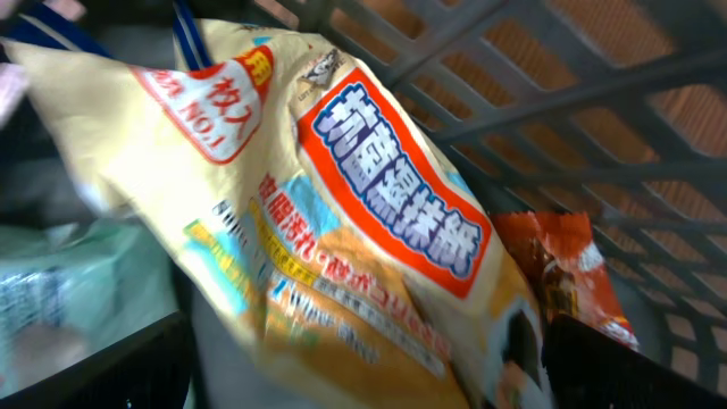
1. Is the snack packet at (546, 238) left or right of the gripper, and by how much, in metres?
right 0.087 m
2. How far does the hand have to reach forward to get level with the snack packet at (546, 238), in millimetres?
80 mm
